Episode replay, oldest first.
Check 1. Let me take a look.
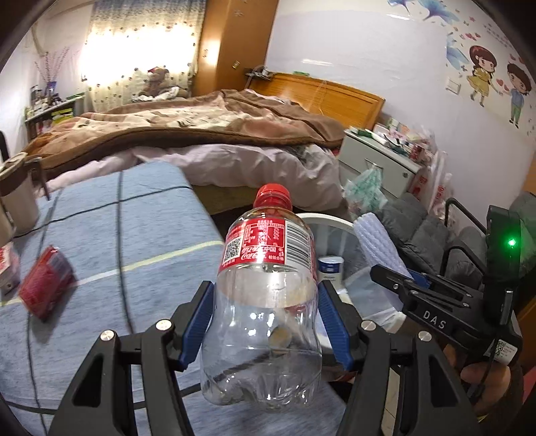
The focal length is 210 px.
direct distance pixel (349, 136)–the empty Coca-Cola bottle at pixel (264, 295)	97 centimeters
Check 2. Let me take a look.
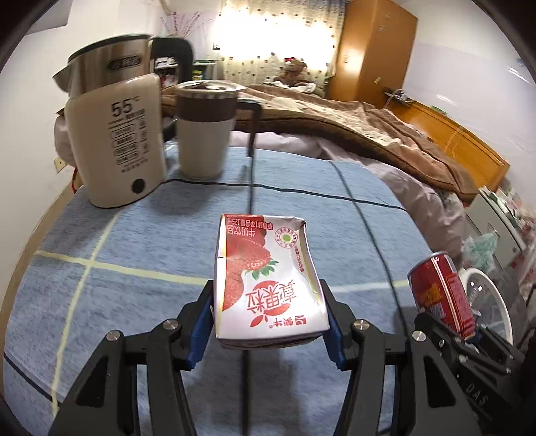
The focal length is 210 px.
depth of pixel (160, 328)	7 centimeters
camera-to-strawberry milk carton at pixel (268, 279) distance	10 centimeters
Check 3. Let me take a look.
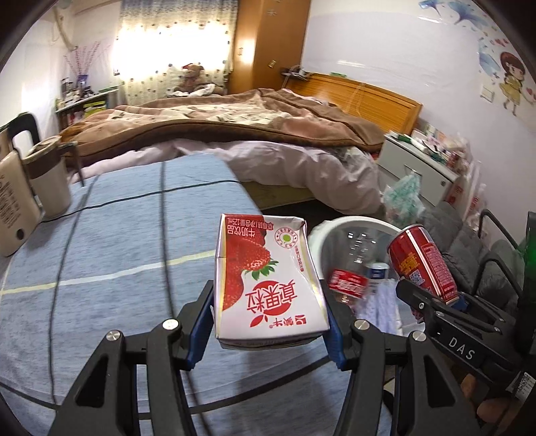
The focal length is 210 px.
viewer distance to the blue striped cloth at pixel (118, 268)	19 centimeters
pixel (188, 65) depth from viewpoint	178 centimeters
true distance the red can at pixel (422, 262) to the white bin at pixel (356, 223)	19 centimeters
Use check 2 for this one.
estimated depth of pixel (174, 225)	22 centimeters
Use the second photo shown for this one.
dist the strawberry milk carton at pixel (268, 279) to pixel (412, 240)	29 centimeters
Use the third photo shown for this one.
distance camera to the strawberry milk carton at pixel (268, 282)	9 centimeters
